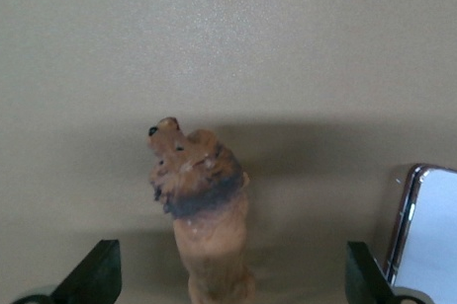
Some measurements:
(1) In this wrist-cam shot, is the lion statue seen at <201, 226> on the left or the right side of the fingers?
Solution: left
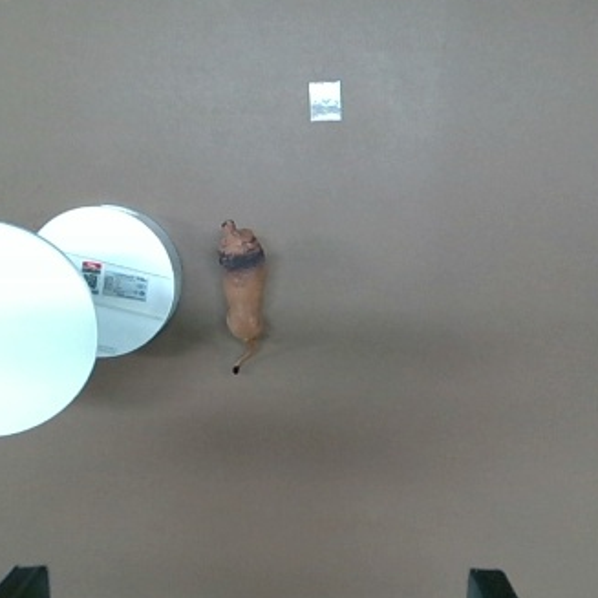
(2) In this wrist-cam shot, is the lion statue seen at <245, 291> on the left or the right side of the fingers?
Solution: left
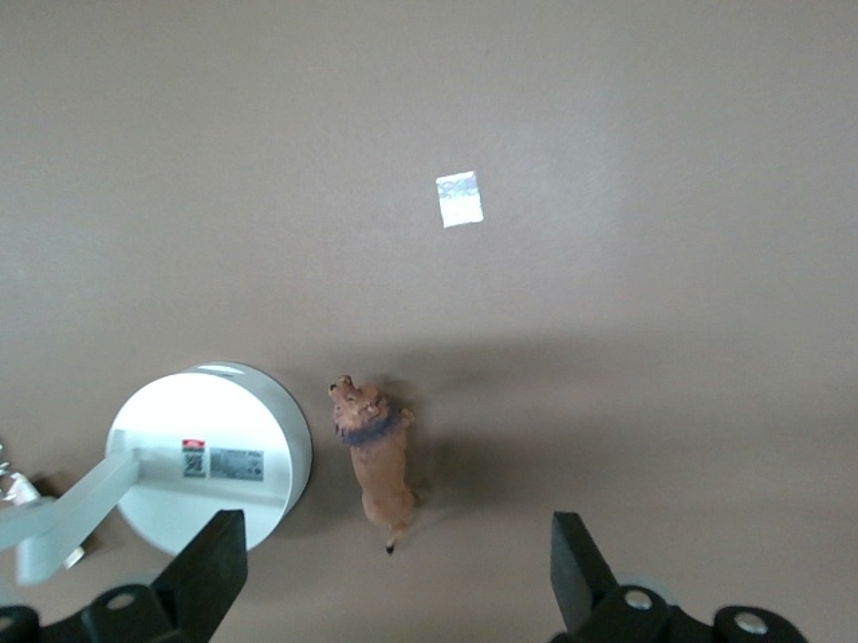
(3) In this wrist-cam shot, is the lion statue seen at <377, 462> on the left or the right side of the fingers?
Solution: left
